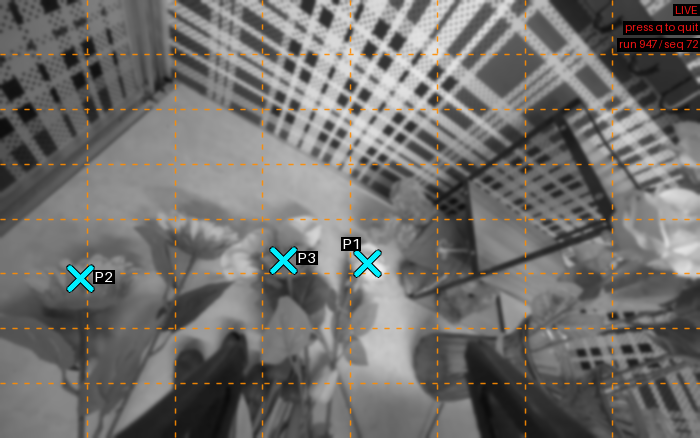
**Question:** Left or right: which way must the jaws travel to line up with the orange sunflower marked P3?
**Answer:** left

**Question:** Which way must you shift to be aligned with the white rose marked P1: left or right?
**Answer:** right

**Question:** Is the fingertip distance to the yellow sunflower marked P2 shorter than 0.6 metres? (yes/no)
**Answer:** yes

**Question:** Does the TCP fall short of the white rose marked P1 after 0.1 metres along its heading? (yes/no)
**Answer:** yes

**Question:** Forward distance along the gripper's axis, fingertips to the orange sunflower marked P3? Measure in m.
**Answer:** 0.204 metres

